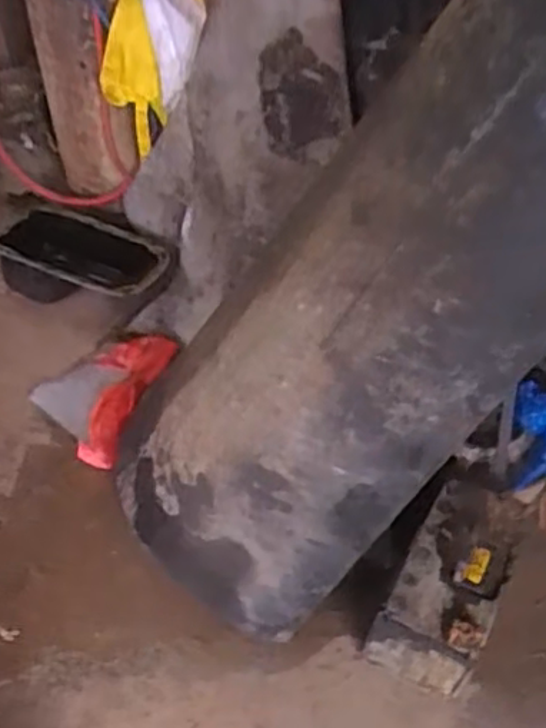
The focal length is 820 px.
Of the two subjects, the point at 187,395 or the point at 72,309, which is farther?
the point at 72,309

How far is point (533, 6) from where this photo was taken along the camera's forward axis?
869 mm

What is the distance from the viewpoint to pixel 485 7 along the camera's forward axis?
88.3 centimetres

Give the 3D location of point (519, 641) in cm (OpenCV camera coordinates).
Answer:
(41.8, 47.1, 131.0)

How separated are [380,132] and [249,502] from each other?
0.552 m

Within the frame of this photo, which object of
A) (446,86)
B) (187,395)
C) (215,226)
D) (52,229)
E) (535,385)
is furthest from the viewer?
(52,229)

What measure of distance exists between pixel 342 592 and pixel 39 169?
52.44 inches

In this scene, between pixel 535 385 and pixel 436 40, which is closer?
pixel 436 40

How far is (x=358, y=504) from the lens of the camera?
1165 mm

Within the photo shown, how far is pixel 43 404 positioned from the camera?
162.5 centimetres

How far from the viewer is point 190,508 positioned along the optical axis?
1296 mm

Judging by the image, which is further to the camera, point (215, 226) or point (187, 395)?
point (215, 226)

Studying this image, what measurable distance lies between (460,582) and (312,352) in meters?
0.422

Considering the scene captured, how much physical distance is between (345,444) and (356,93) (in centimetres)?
72.5

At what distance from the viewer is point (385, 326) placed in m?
1.021

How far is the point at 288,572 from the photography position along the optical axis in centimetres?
125.9

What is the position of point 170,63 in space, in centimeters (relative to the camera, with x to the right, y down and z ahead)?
(-18.7, -56.6, 168.7)

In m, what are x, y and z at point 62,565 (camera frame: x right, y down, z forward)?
(-0.364, 0.356, 1.448)

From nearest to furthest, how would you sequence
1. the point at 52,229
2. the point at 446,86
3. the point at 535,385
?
the point at 446,86, the point at 535,385, the point at 52,229

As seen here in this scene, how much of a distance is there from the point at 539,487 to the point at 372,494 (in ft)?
1.282

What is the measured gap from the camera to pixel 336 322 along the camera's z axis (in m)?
1.065

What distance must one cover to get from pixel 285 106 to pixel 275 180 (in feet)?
0.413

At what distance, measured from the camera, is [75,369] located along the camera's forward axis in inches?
66.29
